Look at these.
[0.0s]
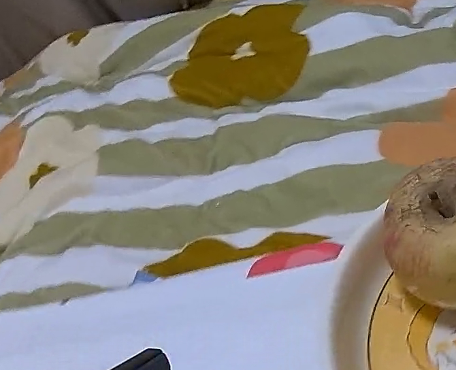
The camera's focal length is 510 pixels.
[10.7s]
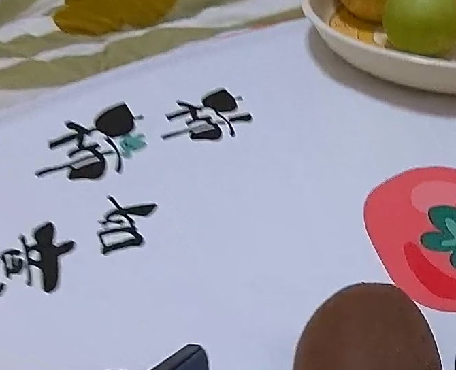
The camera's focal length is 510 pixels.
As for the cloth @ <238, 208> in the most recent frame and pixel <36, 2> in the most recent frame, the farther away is pixel <36, 2> in the most recent frame.
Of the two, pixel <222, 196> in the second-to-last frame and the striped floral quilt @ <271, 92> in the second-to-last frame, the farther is the striped floral quilt @ <271, 92> in the second-to-last frame.
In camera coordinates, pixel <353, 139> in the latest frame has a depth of 27cm.
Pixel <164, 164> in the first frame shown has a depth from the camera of 74cm.
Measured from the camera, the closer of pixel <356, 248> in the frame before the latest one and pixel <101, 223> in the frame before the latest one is pixel <356, 248> in the frame before the latest one.
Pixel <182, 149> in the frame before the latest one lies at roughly 75cm from the camera.
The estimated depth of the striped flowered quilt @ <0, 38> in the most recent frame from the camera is 89cm.
